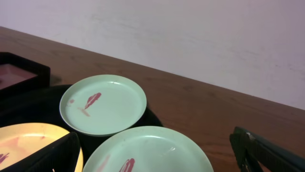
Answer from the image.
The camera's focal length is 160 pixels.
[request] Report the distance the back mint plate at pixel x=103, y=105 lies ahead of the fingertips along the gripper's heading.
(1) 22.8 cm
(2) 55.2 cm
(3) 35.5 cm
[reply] (1)
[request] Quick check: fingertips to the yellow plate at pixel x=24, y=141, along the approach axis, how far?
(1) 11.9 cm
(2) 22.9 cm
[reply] (1)
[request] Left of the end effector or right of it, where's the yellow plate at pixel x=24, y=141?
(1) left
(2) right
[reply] (1)
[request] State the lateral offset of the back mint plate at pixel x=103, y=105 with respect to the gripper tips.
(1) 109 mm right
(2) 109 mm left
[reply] (2)
